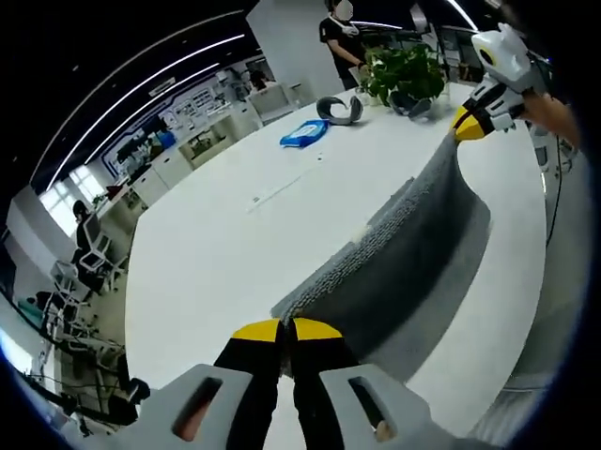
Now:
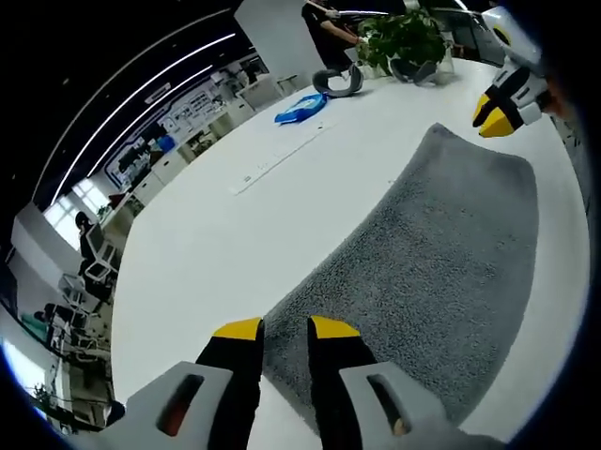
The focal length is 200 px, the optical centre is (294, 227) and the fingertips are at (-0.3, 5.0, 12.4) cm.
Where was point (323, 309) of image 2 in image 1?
[314, 311]
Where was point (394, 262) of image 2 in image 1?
[378, 273]
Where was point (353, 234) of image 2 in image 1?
[344, 249]
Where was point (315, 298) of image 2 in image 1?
[308, 302]
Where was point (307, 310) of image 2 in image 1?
[300, 313]
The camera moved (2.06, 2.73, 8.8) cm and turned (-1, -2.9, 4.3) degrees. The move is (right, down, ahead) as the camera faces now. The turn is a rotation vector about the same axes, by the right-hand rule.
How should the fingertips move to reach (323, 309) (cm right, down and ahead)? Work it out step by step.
Match in image 1: (314, 311)
Lens distortion: small
With the camera's turn undone = (314, 311) rotated by (1, 2.9, -4.3) degrees = (330, 305)
Parallax in x = 330 − 323 = 7 px, too small to triangulate
Depth by eye ≈ 14.9 cm
Right of the camera ≈ 2.3 cm
Down from the camera ≈ 6.6 cm
From the fingertips = (right, down, depth) − fingertips = (2.3, 6.6, 14.9) − (-0.3, 5.0, 12.4) = (2.6, 1.6, 2.5) cm
Would closing now pinch that exact spot? no
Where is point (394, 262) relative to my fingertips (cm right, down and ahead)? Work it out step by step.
Match in image 1: (378, 273)
Lens distortion: too large to triangulate
Depth by eye ≈ 14.8 cm
Right of the camera ≈ 8.3 cm
Down from the camera ≈ 2.8 cm
From the fingertips = (right, down, depth) − fingertips = (8.3, 2.8, 14.8) − (-0.3, 5.0, 12.4) = (8.6, -2.2, 2.4) cm
Would closing now pinch that exact spot? no
